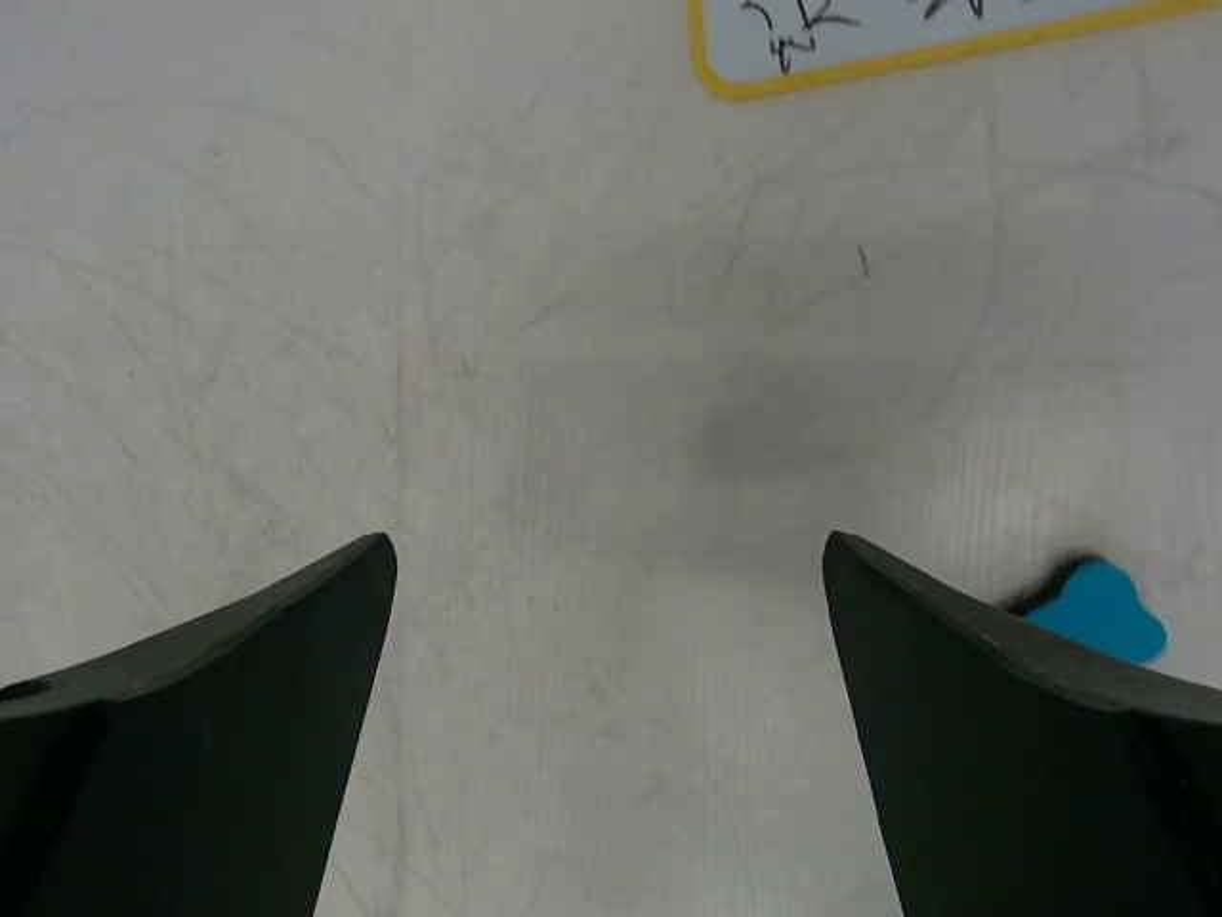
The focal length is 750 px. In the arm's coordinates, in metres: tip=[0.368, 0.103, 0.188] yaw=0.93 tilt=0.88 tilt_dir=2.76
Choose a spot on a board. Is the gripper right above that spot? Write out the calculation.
Board: pixel (753, 46)
Going straight down, the gripper lands at: (731, 496)
Gap right in the picture ≈ 0.009 m
Gap up in the picture ≈ 0.185 m
Picture right, in the arm's axes = (cos(yaw), sin(yaw)) = (cos(0.93), sin(0.93)) = (0.598, 0.802)
Picture up, in the arm's axes = (-sin(yaw), cos(yaw)) = (-0.802, 0.598)
Move = gap right × picture right + gap up × picture up = 0.009 × (0.598, 0.802) + 0.185 × (-0.802, 0.598) = (-0.143, 0.118) m
Goal = tip + move = (0.368, 0.103) + (-0.143, 0.118) = (0.225, 0.221) m
Distance to move = √((-0.143)² + 0.118²) = 0.185 m
Lined up (within 0.02 m)? 0.185 ≥ 0.02, so no
